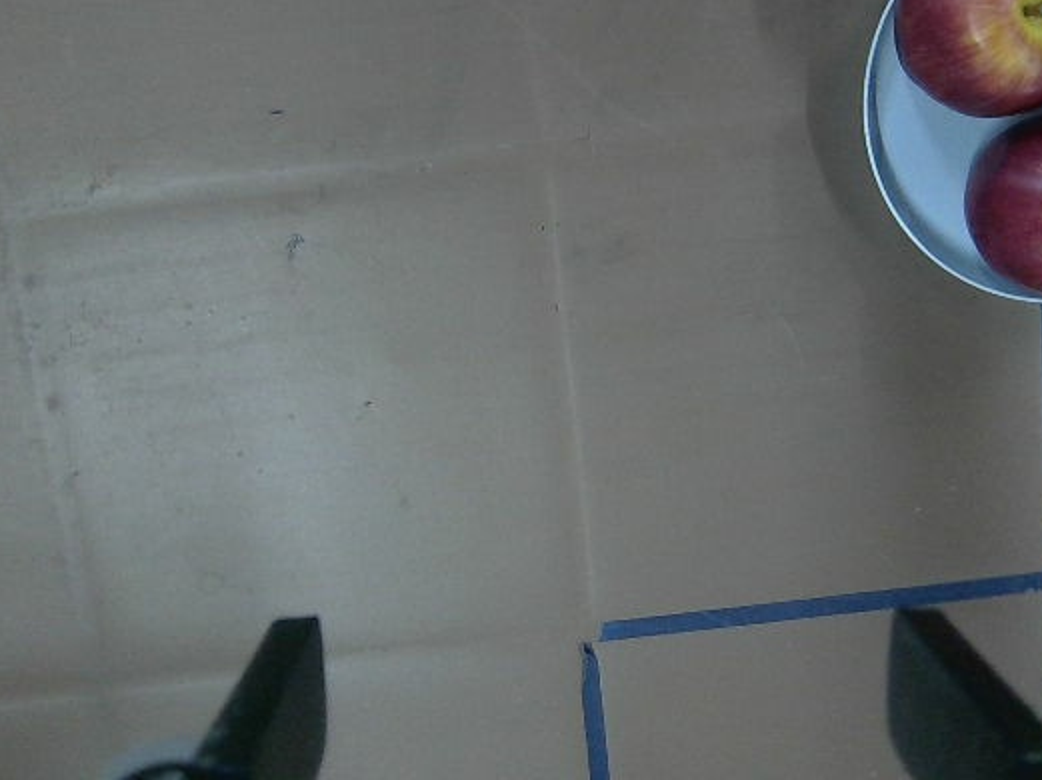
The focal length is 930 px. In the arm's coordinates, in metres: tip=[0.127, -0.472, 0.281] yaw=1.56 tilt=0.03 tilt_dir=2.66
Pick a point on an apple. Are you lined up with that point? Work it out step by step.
Apple: pixel (1005, 9)
Spot straight below the gripper: (553, 381)
Error right in the image ~ 0.170 m
Error up in the image ~ 0.152 m
Image right, in the arm's axes = (cos(yaw), sin(yaw)) = (cos(1.56), sin(1.56)) = (0.011, 1.000)
Image up, in the arm's axes = (-sin(yaw), cos(yaw)) = (-1.000, 0.011)
Move = error right * image right + error up * image up = 0.170 * (0.011, 1.000) + 0.152 * (-1.000, 0.011) = (-0.150, 0.172) m
Target = tip + move = (0.127, -0.472) + (-0.150, 0.172) = (-0.023, -0.300) m
Distance to move = sqrt((-0.150)**2 + 0.172**2) = 0.228 m
Lined up (within 0.02 m)? 0.228 >= 0.02, so no
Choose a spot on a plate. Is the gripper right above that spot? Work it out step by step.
Plate: pixel (921, 145)
Spot straight below the gripper: (553, 381)
Error right in the image ~ 0.167 m
Error up in the image ~ 0.107 m
Image right, in the arm's axes = (cos(yaw), sin(yaw)) = (cos(1.56), sin(1.56)) = (0.011, 1.000)
Image up, in the arm's axes = (-sin(yaw), cos(yaw)) = (-1.000, 0.011)
Move = error right * image right + error up * image up = 0.167 * (0.011, 1.000) + 0.107 * (-1.000, 0.011) = (-0.105, 0.168) m
Target = tip + move = (0.127, -0.472) + (-0.105, 0.168) = (0.022, -0.304) m
Distance to move = sqrt((-0.105)**2 + 0.168**2) = 0.198 m
Lined up (within 0.02 m)? 0.198 >= 0.02, so no
